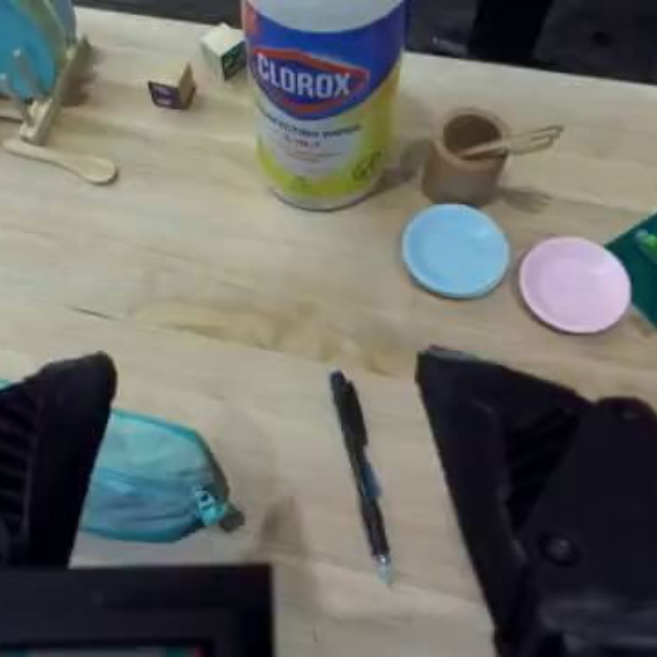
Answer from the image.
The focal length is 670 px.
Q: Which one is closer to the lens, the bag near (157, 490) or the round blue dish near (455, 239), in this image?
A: bag
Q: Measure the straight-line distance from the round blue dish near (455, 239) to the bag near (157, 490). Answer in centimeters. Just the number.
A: 29.3
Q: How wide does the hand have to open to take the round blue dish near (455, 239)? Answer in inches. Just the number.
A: 3.1
